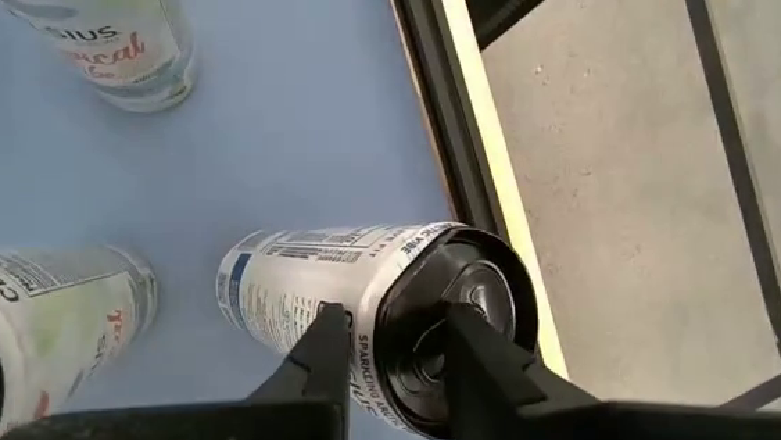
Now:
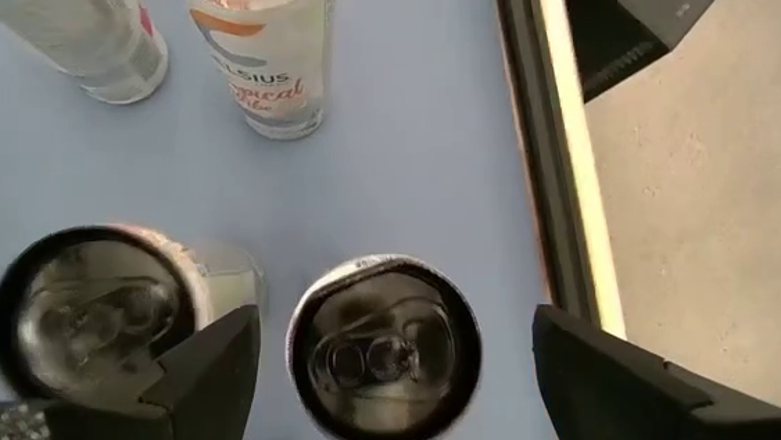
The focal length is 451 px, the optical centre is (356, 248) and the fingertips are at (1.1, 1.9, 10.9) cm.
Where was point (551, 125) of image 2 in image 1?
[444, 59]
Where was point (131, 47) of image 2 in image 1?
out of view
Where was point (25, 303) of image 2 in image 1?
out of view
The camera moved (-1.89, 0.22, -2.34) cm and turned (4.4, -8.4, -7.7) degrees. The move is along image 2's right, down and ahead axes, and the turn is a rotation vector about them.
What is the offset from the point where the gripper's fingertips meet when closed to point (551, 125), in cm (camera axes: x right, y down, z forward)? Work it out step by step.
Same point in image 1: (444, 59)
Lens distortion: small, but the parallax is too slight for a reliable depth
Depth ≈ 27.5 cm
Right of the camera = (x - centre x) * depth / focal length = (551 - 356) * 27.5 / 451 = 11.9 cm
Down from the camera = (y - centre y) * depth / focal length = (125 - 248) * 27.5 / 451 = -7.5 cm
Offset = (right, down, depth) - fingertips = (11.9, -7.5, 27.5) - (1.1, 1.9, 10.9) = (10.8, -9.4, 16.6) cm
Between the fingers? no
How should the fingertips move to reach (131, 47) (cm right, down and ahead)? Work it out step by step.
Same point in image 1: out of view, so can't triangulate
Depth ≈ 22.3 cm
Right of the camera ≈ -11.3 cm
Down from the camera ≈ -10.1 cm
Offset = (right, down, depth) - fingertips = (-11.3, -10.1, 22.3) - (1.1, 1.9, 10.9) = (-12.4, -12.0, 11.4) cm
Between the fingers? no
